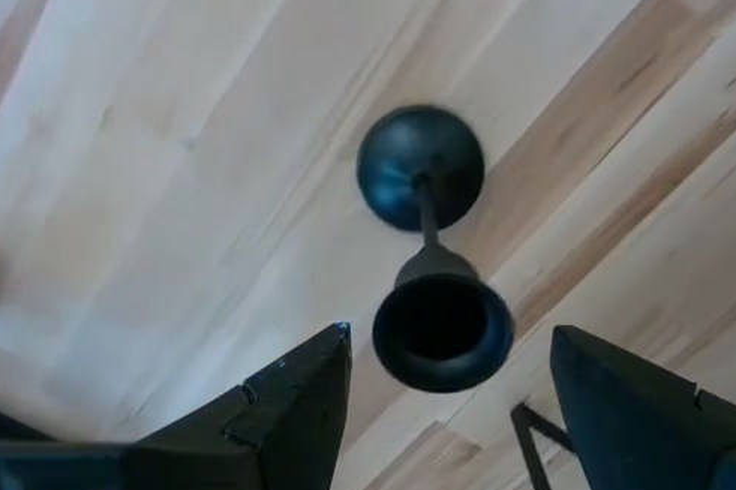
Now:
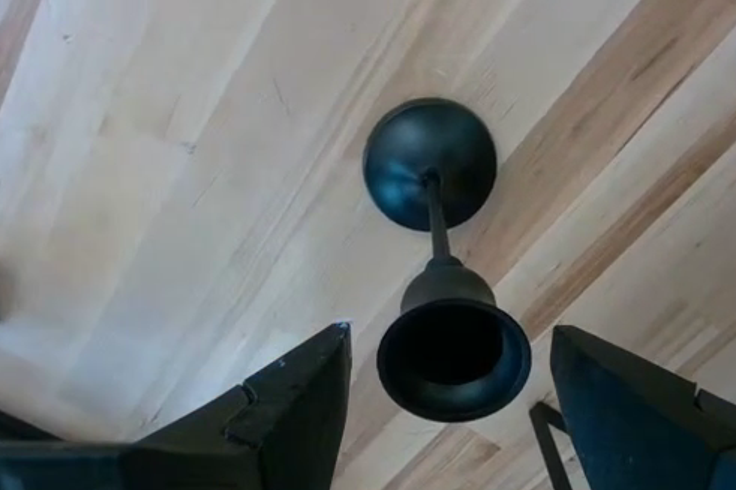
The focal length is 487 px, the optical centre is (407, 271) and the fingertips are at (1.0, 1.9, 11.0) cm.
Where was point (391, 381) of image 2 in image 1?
[386, 353]
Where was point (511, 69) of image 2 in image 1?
[501, 80]
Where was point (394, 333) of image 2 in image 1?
[388, 306]
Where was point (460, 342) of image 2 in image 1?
[451, 318]
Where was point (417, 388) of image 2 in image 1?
[409, 360]
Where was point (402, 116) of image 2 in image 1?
[395, 120]
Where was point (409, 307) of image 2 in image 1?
[402, 283]
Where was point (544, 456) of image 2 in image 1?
[525, 458]
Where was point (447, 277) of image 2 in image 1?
[436, 259]
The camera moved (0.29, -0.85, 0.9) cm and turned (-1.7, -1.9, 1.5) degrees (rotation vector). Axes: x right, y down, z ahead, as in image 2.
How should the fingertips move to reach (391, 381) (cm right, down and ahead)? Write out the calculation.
Same point in image 1: (386, 353)
Lens distortion: small
Corrected for the turn = (386, 353) rotated by (1.7, 1.9, -1.5) degrees = (404, 338)
Shift in y = 338 - 381 = -43 px
Pixels from centre = 338 - 271 = 67 px
Depth = (focal length * move down - pixels from centre * move ahead) / shift = (487 * (-0.85) - 67 * 0.9) / (-43) = (-413.95 - 60.3) / (-43) = -474.25 / (-43) = 11.0 cm
Right of the camera = (x - centre x) * depth / focal length = (391 - 407) * 11.0 / 487 = -0.4 cm
Down from the camera = (y - centre y) * depth / focal length = (381 - 271) * 11.0 / 487 = 2.5 cm
Offset = (right, down, depth) - fingertips = (-0.4, 2.5, 11.0) - (1.0, 1.9, 11.0) = (-1.4, 0.6, 0.0) cm
Between the fingers? yes
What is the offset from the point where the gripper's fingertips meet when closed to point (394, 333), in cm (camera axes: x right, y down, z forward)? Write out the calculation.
Same point in image 1: (388, 306)
Lens distortion: small
Corrected for the turn = (388, 306) rotated by (1.7, 1.9, -1.5) degrees = (405, 292)
Shift in y = 292 - 333 = -41 px
Pixels from centre = 292 - 271 = 21 px
Depth = (focal length * move down - pixels from centre * move ahead) / shift = (487 * (-0.85) - 21 * 0.9) / (-41) = (-413.95 - 18.9) / (-41) = -432.85 / (-41) = 10.6 cm
Right of the camera = (x - centre x) * depth / focal length = (394 - 407) * 10.6 / 487 = -0.3 cm
Down from the camera = (y - centre y) * depth / focal length = (333 - 271) * 10.6 / 487 = 1.3 cm
Offset = (right, down, depth) - fingertips = (-0.3, 1.3, 10.6) - (1.0, 1.9, 11.0) = (-1.3, -0.6, -0.4) cm
Between the fingers? yes
